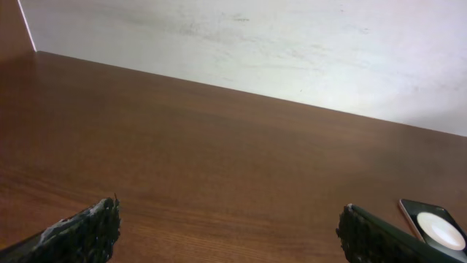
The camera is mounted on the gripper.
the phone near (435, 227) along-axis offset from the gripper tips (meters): 0.165
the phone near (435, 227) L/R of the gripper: right
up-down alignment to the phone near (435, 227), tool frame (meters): down: 0.191
